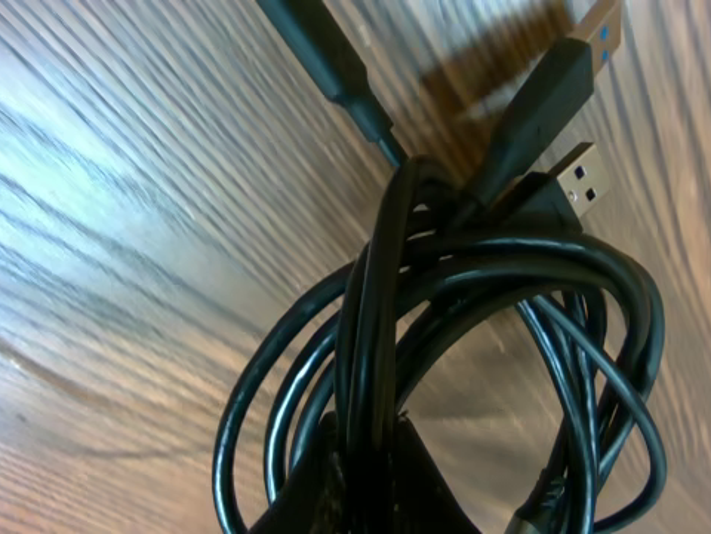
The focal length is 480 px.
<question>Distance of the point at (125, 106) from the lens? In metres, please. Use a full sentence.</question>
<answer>The camera depth at the point at (125, 106) is 0.116 m.</answer>
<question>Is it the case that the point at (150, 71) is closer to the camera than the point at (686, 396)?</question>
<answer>yes</answer>
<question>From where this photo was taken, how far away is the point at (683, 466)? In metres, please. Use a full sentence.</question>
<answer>In camera coordinates, the point at (683, 466) has a depth of 0.219 m.</answer>
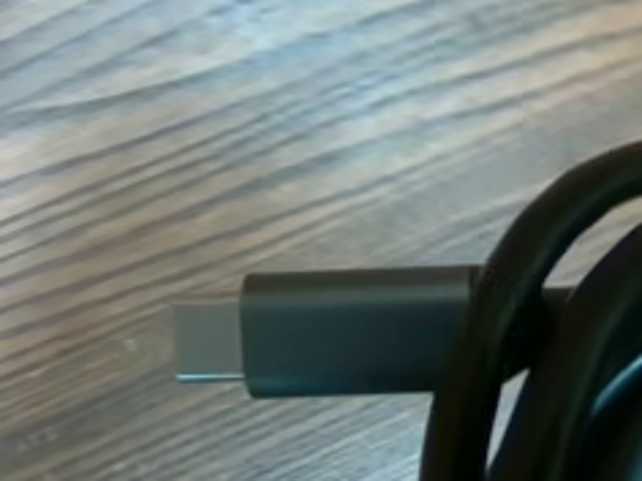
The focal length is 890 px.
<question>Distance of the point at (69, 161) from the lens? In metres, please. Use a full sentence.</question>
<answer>The camera depth at the point at (69, 161) is 0.245 m.</answer>
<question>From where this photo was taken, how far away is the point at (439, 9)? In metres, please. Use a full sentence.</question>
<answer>In camera coordinates, the point at (439, 9) has a depth of 0.247 m.</answer>
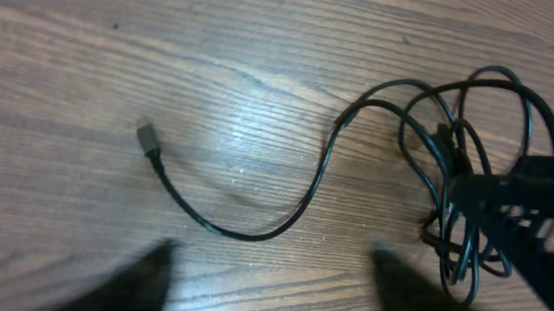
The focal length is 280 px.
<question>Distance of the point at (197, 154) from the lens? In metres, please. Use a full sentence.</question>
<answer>The camera depth at the point at (197, 154) is 0.220 m.</answer>
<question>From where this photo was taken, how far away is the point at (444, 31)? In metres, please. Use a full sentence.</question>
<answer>In camera coordinates, the point at (444, 31) has a depth of 0.279 m.</answer>
